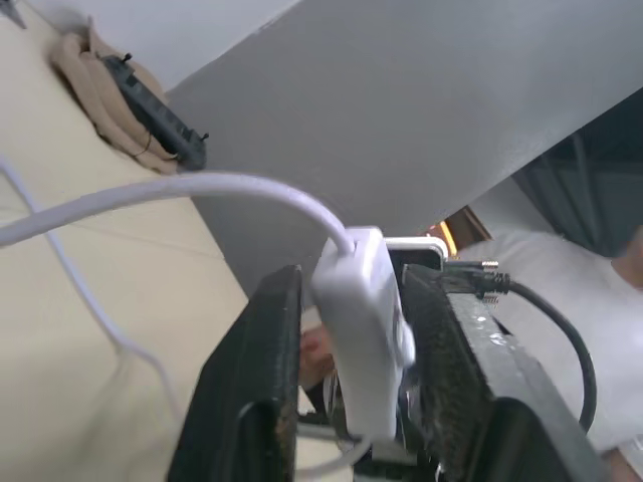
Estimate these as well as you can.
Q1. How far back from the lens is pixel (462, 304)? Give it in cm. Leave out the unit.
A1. 7.3

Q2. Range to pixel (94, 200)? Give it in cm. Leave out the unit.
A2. 7.3

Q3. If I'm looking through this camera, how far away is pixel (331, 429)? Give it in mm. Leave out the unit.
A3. 192

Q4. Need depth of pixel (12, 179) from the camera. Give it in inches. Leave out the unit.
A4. 11.4

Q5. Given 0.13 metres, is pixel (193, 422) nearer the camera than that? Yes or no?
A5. Yes

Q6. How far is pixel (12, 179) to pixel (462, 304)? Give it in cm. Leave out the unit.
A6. 33.9

